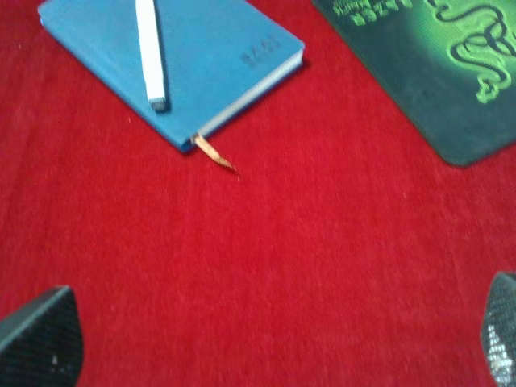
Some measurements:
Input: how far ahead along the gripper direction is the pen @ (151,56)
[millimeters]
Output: 338 mm
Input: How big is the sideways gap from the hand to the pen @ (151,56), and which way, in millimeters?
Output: left: 98 mm
